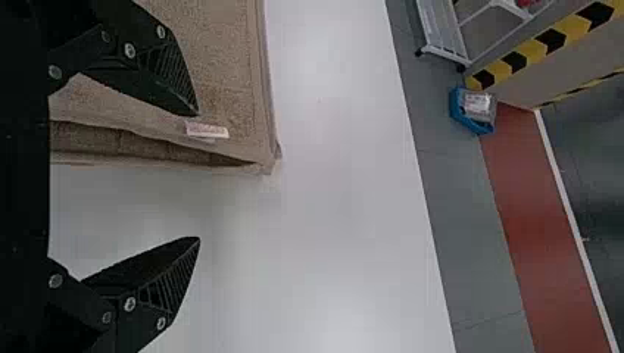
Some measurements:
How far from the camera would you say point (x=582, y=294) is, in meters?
2.039 m

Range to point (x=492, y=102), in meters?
1.859 m

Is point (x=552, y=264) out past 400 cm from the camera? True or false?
false

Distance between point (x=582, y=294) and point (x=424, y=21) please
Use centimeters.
200.2 cm

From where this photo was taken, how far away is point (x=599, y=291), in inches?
85.4 in

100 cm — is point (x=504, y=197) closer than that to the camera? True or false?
false

